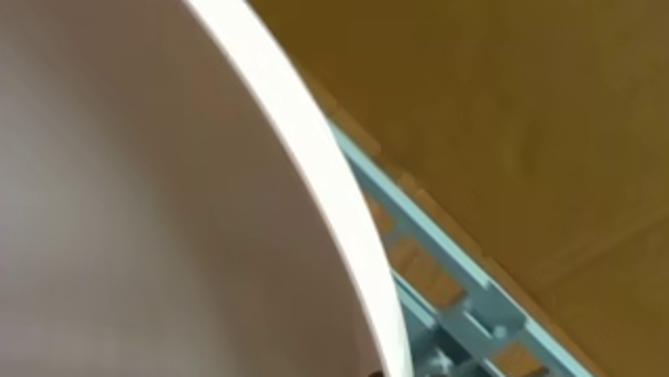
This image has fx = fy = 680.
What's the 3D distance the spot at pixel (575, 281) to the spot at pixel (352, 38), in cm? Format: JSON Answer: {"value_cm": 25.7}
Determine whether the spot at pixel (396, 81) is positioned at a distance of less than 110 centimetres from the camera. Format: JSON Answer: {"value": true}
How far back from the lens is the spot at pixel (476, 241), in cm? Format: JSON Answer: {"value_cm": 54.9}
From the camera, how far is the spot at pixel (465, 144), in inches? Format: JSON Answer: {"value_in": 20.2}
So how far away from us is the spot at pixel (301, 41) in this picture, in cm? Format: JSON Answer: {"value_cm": 53.6}
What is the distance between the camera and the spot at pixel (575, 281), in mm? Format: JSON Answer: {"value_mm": 525}
